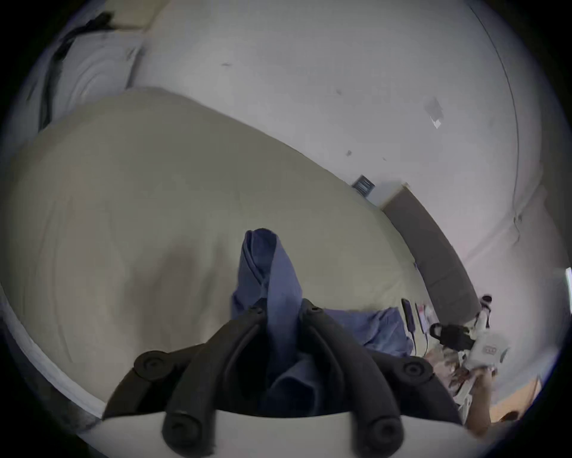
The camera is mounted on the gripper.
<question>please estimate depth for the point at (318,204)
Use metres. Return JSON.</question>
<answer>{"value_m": 0.615}</answer>
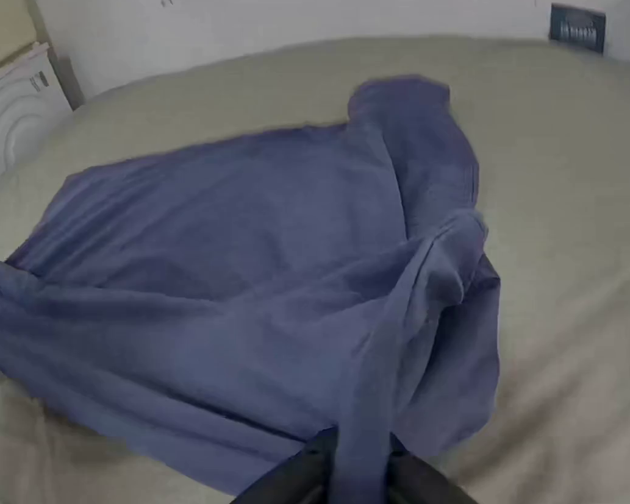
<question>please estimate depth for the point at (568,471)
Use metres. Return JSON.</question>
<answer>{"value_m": 0.118}</answer>
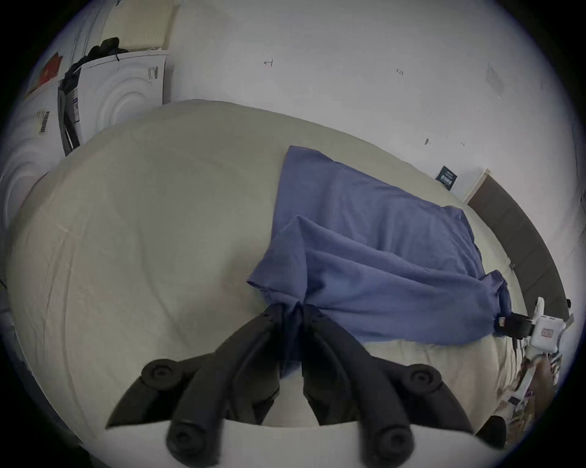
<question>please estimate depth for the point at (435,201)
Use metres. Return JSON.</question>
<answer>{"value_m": 0.467}</answer>
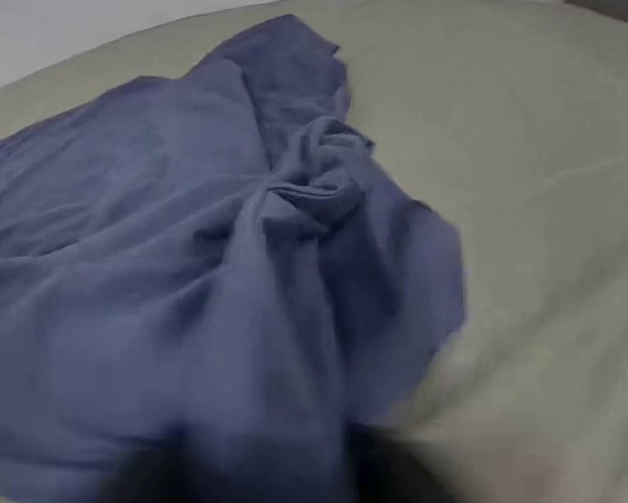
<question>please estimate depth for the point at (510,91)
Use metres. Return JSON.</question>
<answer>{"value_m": 0.271}</answer>
